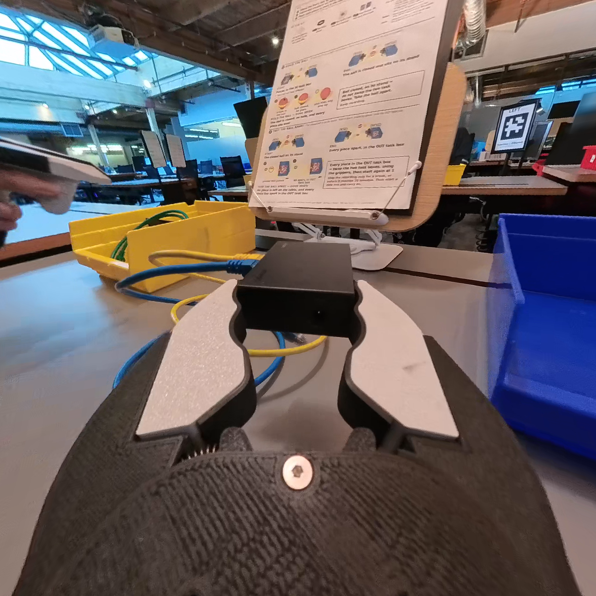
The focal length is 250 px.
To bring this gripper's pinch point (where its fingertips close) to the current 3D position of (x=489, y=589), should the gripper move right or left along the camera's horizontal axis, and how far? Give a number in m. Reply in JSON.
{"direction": "right", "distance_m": 0.028}

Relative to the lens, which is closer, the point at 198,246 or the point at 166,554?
the point at 166,554

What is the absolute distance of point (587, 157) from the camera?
4.210 ft

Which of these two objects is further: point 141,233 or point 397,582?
point 141,233

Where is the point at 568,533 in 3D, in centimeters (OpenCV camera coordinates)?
(14.1, 12.2, 13.0)

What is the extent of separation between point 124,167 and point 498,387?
20.997 ft

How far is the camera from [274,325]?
119 mm

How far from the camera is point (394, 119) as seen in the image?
1.219ft

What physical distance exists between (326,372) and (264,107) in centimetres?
202.7

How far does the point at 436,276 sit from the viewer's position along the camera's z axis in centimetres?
41.7

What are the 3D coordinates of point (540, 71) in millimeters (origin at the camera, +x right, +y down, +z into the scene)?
(4680, -4368, 4830)

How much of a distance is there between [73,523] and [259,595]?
37 mm

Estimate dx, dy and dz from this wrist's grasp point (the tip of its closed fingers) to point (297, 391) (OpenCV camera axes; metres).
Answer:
(-0.001, 0.090, 0.075)

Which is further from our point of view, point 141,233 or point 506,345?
point 141,233

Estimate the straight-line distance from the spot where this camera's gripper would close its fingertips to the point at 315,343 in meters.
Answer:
0.116

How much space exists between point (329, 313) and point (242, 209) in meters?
0.466

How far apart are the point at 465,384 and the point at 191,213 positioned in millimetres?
698

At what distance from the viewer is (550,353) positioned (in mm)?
244

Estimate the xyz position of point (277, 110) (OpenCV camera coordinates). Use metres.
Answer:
(-0.039, -0.352, 0.469)

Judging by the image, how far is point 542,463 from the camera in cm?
15.9

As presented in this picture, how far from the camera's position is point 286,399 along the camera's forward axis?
0.212m

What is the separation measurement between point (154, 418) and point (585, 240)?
46.2cm

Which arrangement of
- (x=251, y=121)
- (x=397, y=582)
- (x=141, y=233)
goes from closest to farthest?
(x=397, y=582) → (x=141, y=233) → (x=251, y=121)

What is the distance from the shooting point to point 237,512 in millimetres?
45

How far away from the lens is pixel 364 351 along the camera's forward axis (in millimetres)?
83

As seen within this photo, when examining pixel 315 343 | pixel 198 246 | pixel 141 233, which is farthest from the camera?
pixel 198 246

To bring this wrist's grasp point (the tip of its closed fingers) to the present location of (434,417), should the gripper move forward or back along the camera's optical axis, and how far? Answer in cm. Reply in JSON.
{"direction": "back", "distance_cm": 8.0}
